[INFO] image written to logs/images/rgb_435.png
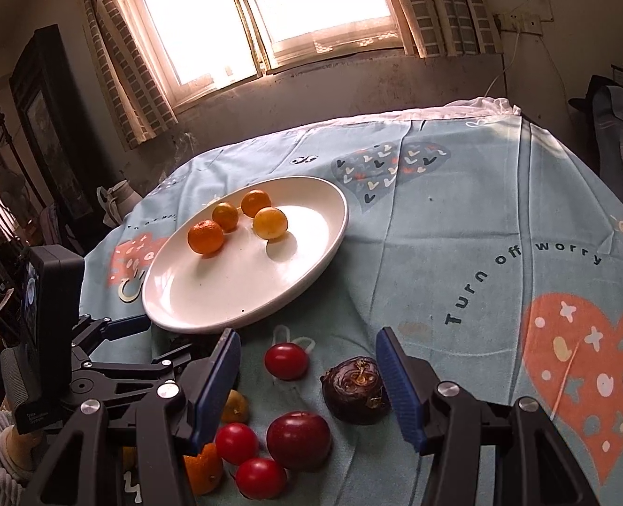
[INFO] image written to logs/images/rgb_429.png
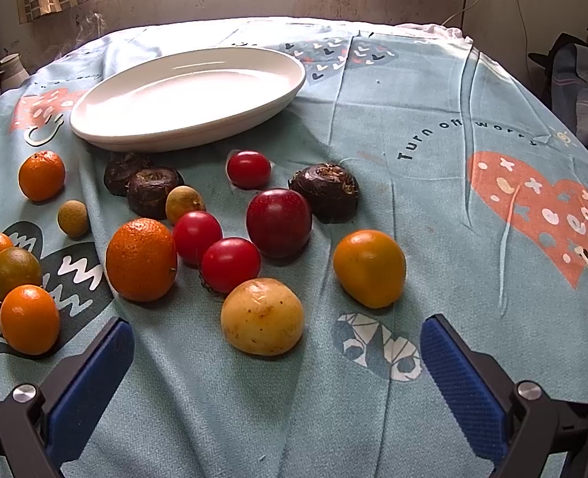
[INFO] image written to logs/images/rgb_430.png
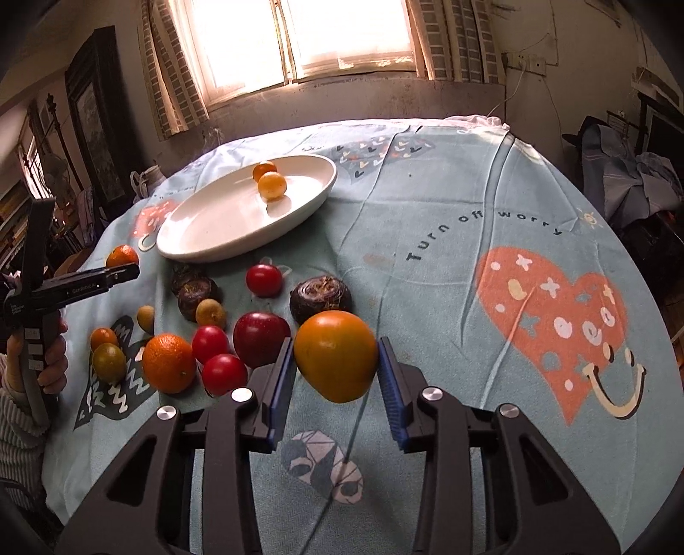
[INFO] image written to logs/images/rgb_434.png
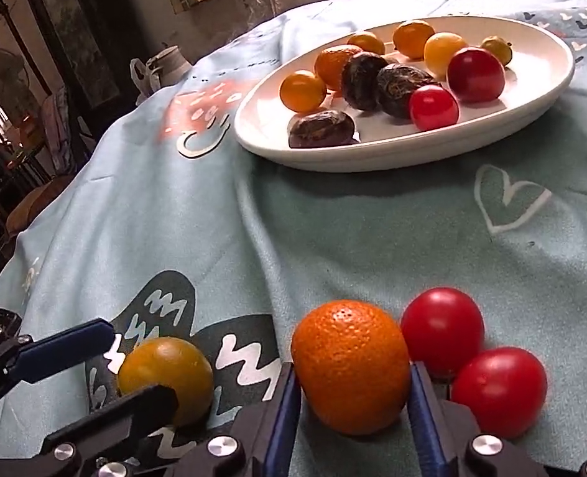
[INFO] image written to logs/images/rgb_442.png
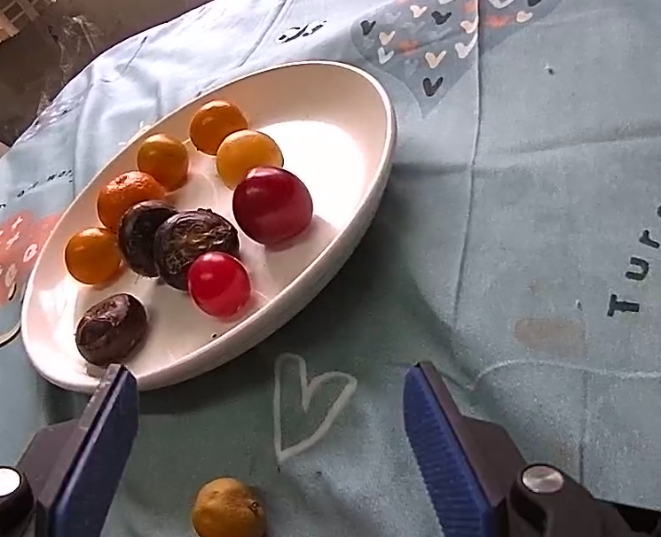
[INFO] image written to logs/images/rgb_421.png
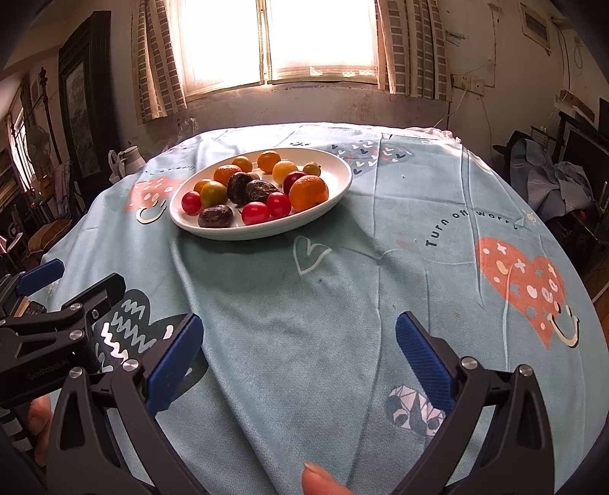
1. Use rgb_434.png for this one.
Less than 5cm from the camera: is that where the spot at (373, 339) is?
no
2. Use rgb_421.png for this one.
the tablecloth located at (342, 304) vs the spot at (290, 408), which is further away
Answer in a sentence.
Comparing the tablecloth located at (342, 304) with the spot at (290, 408), the object at greater depth is the tablecloth located at (342, 304).
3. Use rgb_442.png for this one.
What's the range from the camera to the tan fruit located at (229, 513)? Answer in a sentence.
Relative to the camera, the tan fruit located at (229, 513) sits at a depth of 18.0cm.
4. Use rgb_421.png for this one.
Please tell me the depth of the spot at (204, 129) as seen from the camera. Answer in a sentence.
The spot at (204, 129) lies at roughly 112.7cm from the camera.
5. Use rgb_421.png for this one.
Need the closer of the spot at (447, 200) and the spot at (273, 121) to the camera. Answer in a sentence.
The spot at (447, 200) and the spot at (273, 121) differ in depth, and the closer of them is the spot at (447, 200).
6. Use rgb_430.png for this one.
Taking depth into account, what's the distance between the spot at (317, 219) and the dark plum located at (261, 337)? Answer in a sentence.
A string stretched from the spot at (317, 219) to the dark plum located at (261, 337) would measure 16.3cm.
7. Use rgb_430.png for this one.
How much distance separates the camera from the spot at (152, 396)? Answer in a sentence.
The camera depth at the spot at (152, 396) is 16.0cm.
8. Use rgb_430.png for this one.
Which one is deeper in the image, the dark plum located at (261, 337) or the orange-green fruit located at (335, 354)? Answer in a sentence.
Of the orange-green fruit located at (335, 354) and the dark plum located at (261, 337), the more distant from the viewpoint is the dark plum.
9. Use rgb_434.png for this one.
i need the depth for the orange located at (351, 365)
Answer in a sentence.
The camera depth at the orange located at (351, 365) is 10.1cm.
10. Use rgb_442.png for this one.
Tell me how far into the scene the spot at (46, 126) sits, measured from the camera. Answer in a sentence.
The depth of the spot at (46, 126) is 63.5cm.
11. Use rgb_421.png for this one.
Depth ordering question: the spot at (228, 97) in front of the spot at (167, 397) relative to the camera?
no
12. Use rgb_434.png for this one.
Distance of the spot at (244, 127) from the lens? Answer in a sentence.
Seen from the camera, the spot at (244, 127) lies at a depth of 26.9cm.
